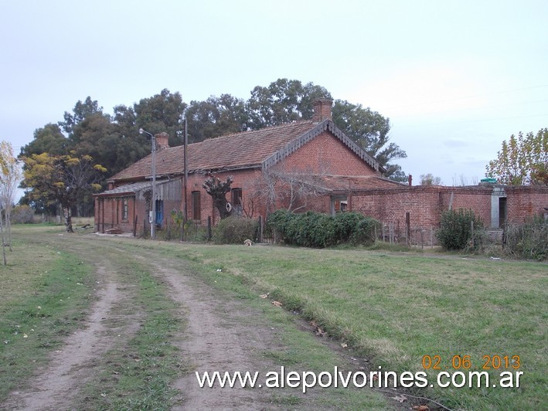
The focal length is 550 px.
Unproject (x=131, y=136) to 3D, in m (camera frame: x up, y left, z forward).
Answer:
(7.96, 16.45, 63.26)

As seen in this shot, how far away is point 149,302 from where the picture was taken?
11.1 m

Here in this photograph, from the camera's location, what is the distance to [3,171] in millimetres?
17365

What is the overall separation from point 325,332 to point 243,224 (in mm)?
17196

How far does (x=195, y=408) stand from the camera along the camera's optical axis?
17.5 ft

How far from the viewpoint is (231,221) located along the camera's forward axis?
86.8ft

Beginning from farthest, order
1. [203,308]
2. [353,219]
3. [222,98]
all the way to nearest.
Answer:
[222,98] > [353,219] > [203,308]

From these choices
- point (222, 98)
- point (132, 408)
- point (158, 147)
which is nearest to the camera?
point (132, 408)

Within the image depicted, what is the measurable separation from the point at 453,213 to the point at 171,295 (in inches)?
444

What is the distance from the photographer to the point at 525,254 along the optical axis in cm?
1628

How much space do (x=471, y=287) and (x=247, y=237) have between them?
1592 cm

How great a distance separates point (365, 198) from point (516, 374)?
19968 mm

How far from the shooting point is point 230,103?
227 feet

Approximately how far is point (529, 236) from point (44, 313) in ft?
44.2

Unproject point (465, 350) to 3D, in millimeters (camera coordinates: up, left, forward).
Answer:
(-1949, -2579, 7397)

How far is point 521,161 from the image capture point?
3489cm

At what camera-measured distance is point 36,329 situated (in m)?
8.56

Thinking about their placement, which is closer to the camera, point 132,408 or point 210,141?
point 132,408

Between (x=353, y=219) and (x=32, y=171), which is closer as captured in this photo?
(x=353, y=219)

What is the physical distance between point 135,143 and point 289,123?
30940 mm

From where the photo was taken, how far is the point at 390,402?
5.91 metres

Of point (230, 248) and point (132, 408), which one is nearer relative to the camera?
point (132, 408)

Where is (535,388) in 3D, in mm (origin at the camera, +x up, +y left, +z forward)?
(-1979, -2817, 5928)
